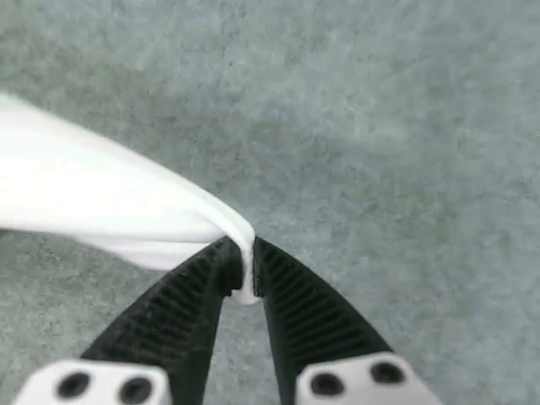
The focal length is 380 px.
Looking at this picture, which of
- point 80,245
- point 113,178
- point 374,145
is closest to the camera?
point 113,178

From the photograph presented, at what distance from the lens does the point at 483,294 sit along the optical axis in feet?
0.865

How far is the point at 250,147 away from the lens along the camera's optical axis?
0.797 ft

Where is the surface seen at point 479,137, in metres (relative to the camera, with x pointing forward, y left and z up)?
(0.275, -0.153, 0.043)

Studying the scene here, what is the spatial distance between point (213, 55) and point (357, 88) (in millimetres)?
98

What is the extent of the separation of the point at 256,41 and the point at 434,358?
23.8 cm

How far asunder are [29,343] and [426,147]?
272 mm

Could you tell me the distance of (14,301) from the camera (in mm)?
211

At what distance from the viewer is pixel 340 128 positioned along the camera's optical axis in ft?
0.837

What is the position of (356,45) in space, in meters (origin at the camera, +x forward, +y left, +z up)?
(0.263, -0.062, 0.104)

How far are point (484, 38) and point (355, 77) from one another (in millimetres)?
109

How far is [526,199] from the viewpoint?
10.91 inches

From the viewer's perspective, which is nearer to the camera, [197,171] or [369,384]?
[369,384]

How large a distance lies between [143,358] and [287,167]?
0.178 meters

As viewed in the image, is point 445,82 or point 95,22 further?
point 445,82

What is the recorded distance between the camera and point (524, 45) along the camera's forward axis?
0.290 meters

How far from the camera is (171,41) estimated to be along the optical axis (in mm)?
240

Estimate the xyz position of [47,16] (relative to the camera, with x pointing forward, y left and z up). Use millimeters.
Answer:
(227, 129, 108)

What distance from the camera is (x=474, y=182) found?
0.887ft

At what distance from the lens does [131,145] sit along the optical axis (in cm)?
23.0

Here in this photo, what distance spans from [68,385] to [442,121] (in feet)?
0.886

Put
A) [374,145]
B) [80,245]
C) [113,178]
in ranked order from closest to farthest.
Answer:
[113,178] < [80,245] < [374,145]

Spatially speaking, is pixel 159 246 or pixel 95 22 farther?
pixel 95 22
